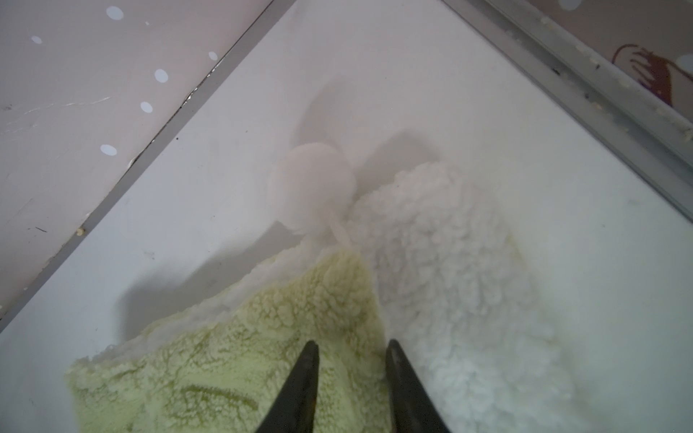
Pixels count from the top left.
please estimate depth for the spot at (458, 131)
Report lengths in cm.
13.5 centimeters

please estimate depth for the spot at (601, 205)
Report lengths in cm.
11.3 centimeters

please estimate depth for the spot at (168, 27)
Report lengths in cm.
18.8 centimeters

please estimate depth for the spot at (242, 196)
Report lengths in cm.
17.2 centimeters

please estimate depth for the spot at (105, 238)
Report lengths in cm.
20.7 centimeters

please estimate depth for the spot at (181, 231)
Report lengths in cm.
18.4 centimeters

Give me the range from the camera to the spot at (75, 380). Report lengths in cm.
13.7 centimeters

